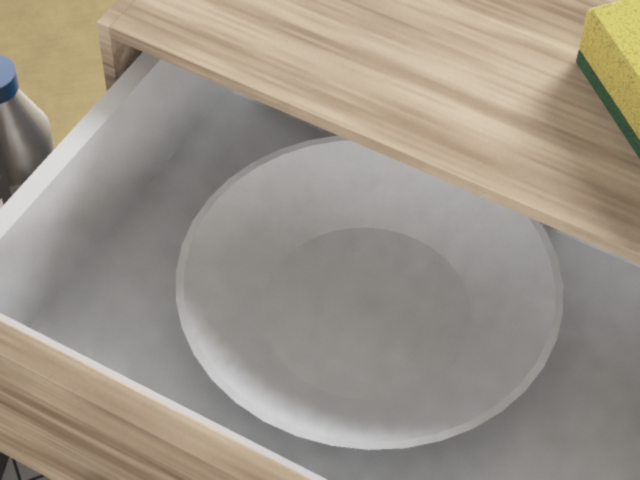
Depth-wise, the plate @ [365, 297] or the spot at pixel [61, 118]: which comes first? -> The plate @ [365, 297].
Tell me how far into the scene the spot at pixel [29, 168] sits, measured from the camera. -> 86.1 centimeters.
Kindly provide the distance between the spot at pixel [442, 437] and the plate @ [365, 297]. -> 7.9 centimeters.
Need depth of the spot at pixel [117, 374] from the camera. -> 44.9 centimeters.
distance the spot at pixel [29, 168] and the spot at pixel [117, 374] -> 43.7 centimeters.
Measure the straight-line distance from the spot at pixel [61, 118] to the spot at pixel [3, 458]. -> 133.0 centimeters.
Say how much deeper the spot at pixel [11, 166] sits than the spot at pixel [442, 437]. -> 37.7 centimeters.
